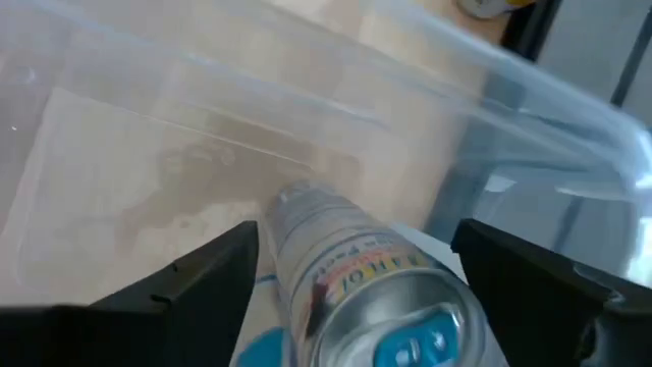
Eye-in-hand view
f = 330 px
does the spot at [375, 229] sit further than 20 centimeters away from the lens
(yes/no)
no
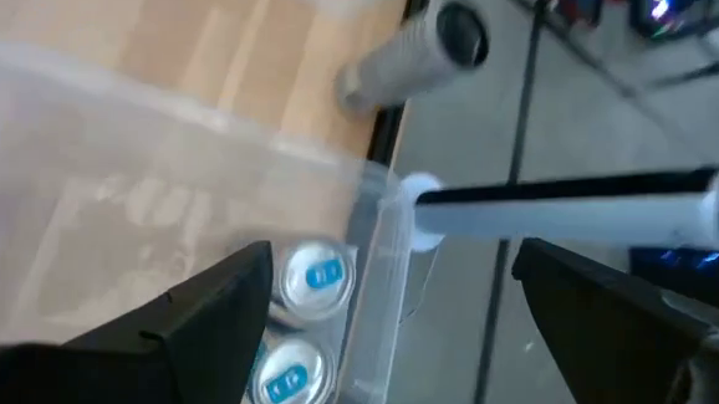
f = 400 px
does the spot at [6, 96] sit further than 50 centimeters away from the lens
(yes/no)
no
